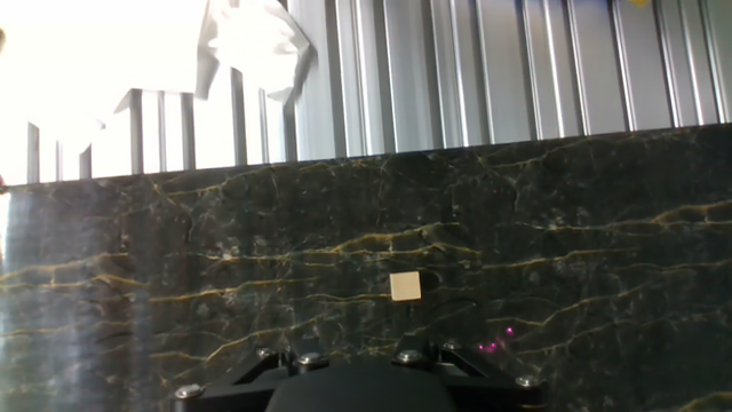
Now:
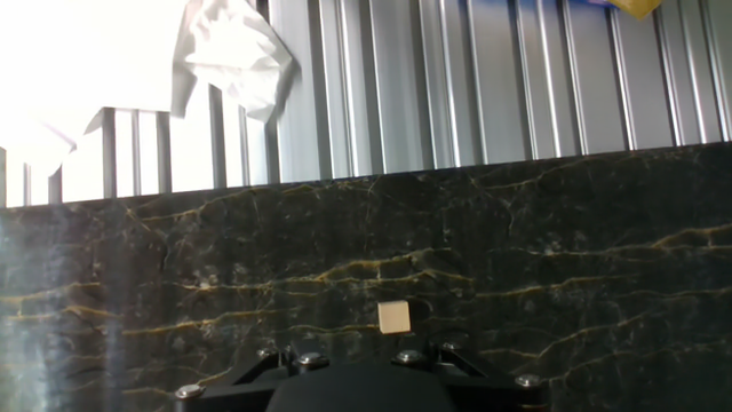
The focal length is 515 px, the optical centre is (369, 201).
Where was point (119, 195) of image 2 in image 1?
[146, 171]
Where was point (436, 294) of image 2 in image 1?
[445, 266]
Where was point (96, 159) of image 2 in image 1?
[125, 138]
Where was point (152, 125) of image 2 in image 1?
[177, 106]
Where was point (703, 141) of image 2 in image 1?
[700, 123]
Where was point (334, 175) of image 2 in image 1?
[348, 154]
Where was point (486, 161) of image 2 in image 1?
[493, 141]
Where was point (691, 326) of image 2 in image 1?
[688, 298]
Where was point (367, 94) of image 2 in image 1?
[380, 77]
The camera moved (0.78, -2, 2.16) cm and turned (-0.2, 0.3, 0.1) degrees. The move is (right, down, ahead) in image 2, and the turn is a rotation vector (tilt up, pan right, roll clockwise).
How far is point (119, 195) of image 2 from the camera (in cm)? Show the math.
In image 1: (146, 171)
Lens distortion: small
Corrected for the turn = (146, 171) rotated by (0.2, -0.3, -0.1) degrees = (143, 170)
Shift in y = 170 - 195 = -25 px
Pixels from centre = 170 - 201 = -31 px
Depth = (focal length × move down - pixels from centre × move ahead) / shift = (515 × (-2) - (-31) × 2.16) / (-25) = (-1030 - (-66.96)) / (-25) = -963.04 / (-25) = 38.5 cm
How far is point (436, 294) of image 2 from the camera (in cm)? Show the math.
In image 1: (445, 266)
Lens distortion: small
Corrected for the turn = (445, 266) rotated by (0.2, -0.3, -0.1) degrees = (442, 264)
Shift in y = 264 - 294 = -30 px
Pixels from centre = 264 - 201 = 63 px
Depth = (focal length × move down - pixels from centre × move ahead) / shift = (515 × (-2) - 63 × 2.16) / (-30) = (-1030 - 136.08) / (-30) = -1166.08 / (-30) = 38.9 cm
